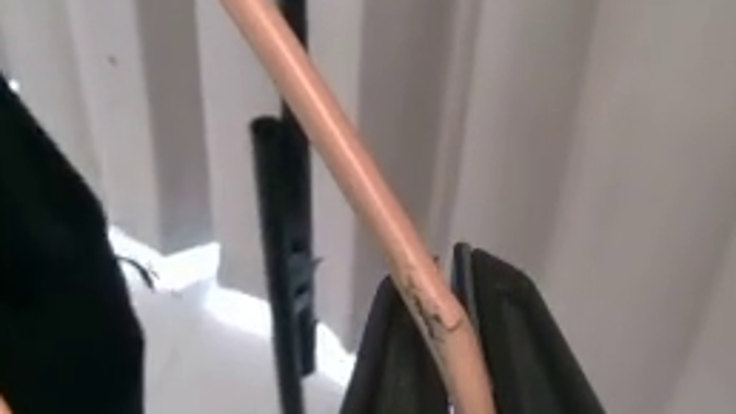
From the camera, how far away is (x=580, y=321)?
1174 millimetres

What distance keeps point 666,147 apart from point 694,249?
0.422ft

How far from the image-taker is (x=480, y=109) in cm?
113.6

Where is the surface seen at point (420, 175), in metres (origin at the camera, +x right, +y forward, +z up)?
(0.072, 1.268, 0.041)

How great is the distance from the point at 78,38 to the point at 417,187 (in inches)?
21.46

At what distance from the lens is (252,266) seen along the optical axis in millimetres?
1472

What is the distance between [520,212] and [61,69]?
741 millimetres

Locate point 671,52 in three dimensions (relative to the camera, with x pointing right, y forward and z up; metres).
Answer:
(0.303, 0.941, 0.152)

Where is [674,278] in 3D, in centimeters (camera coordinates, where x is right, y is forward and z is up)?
(35.6, 107.0, -8.3)

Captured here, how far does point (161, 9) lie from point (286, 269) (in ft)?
2.049

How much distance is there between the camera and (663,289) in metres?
1.085

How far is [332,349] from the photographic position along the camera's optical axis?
4.783 feet

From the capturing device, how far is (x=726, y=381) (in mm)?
1092

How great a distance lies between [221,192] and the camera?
1.421 metres

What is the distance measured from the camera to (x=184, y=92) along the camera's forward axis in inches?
53.14

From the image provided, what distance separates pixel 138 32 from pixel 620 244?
0.702m

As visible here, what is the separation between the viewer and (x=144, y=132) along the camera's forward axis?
1404mm
